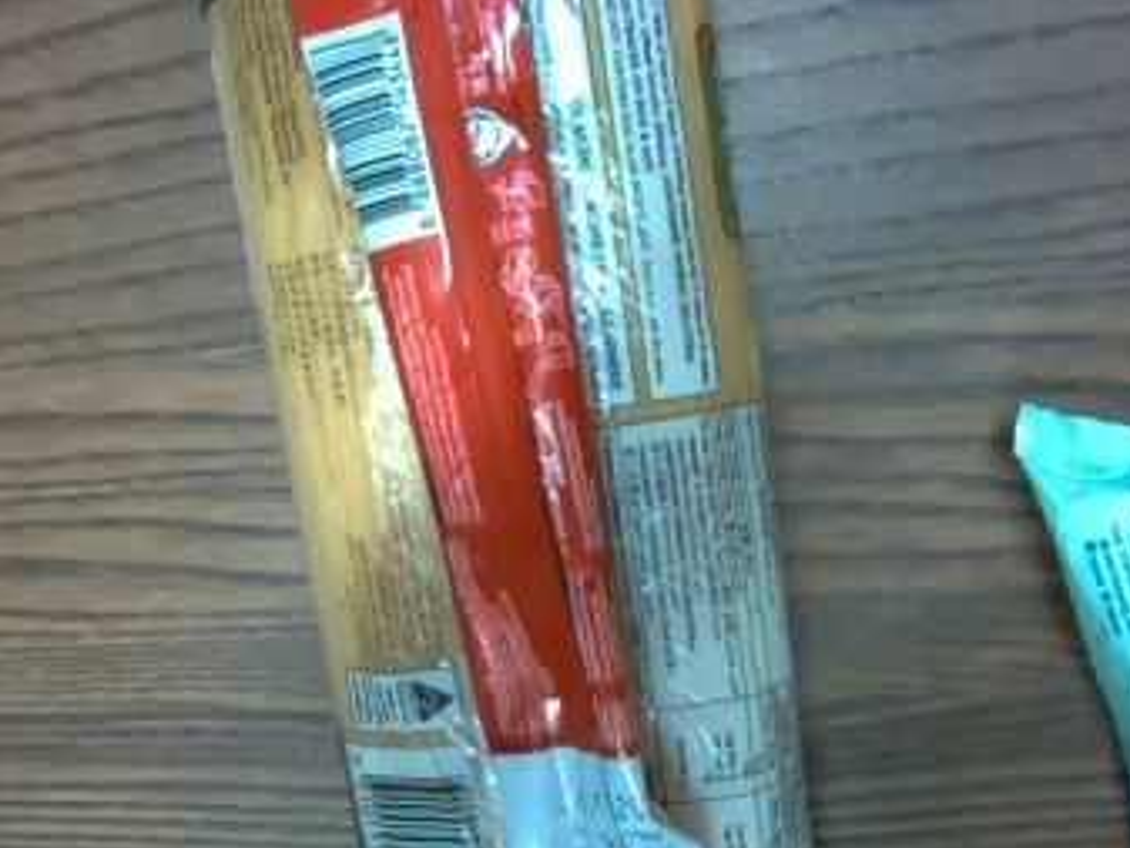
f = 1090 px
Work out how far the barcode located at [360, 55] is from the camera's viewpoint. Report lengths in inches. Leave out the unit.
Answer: 6.3
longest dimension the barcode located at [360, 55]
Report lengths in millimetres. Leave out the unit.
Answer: 32
